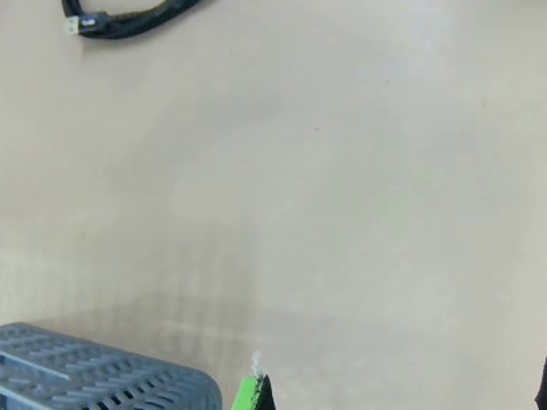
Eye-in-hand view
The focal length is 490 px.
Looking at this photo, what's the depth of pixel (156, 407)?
23.2 cm.

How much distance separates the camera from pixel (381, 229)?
27.5 cm.

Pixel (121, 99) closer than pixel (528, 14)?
No.

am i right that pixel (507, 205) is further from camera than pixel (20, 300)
No.

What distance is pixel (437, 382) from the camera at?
26.0 cm.

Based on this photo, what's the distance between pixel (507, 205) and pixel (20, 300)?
36.1 cm.

